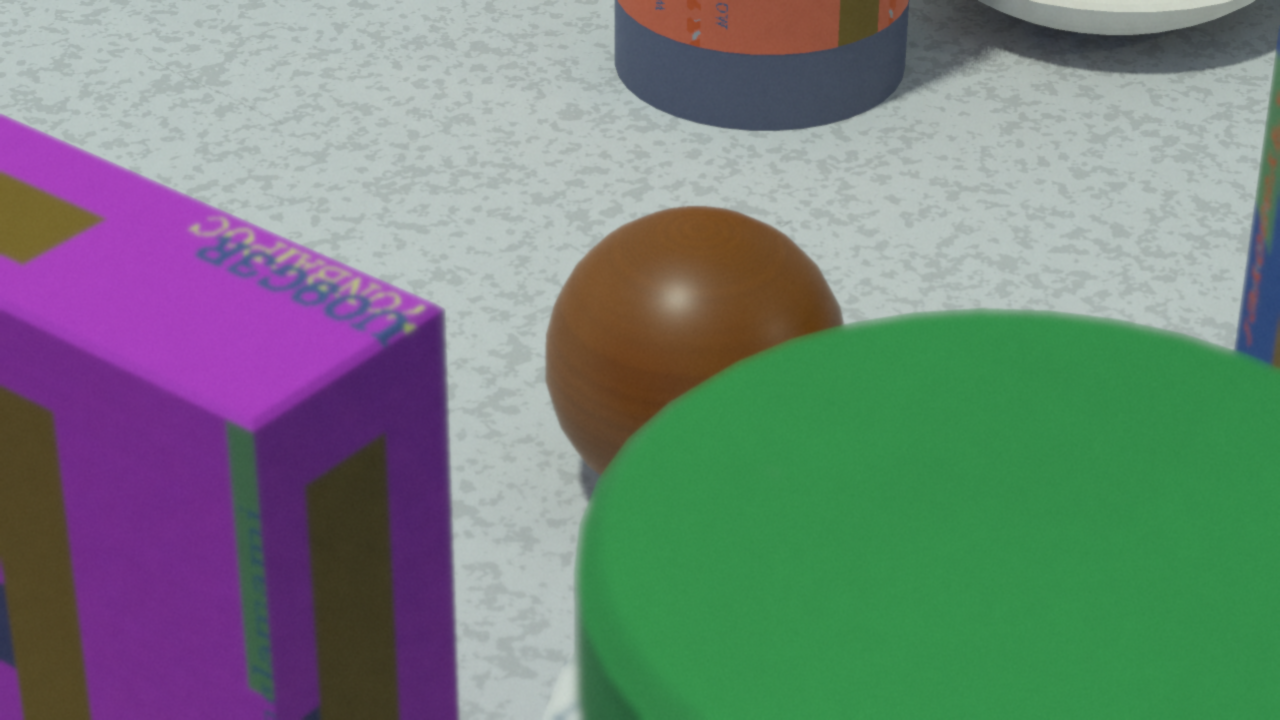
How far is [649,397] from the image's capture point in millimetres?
397

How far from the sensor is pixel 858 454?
21.4cm

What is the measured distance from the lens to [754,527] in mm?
206

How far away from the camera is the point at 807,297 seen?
404 mm

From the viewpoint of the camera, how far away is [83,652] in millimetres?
326

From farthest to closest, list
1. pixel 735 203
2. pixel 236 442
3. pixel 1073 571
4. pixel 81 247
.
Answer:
1. pixel 735 203
2. pixel 81 247
3. pixel 236 442
4. pixel 1073 571

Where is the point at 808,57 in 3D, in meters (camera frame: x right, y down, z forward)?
(0.029, -0.052, 0.510)

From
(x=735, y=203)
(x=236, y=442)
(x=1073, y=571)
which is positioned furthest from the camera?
(x=735, y=203)

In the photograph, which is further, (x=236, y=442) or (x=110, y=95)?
(x=110, y=95)

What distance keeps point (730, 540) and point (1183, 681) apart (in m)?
0.033

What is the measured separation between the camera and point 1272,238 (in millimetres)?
322

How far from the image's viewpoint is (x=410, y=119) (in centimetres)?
51.9

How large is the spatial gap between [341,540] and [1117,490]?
0.116 meters

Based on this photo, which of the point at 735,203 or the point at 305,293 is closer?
the point at 305,293

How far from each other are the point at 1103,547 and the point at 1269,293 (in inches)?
4.93

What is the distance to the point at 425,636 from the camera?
32.5cm

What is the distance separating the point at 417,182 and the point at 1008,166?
0.101 metres

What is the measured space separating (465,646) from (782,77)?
0.151 m

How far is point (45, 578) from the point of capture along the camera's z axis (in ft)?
1.062

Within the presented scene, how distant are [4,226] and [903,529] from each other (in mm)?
144

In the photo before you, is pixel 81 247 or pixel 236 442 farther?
pixel 81 247

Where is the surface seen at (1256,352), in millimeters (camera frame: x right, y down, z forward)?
(69, -1, 329)

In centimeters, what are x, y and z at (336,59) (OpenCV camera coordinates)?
(-5.5, -5.5, 53.8)
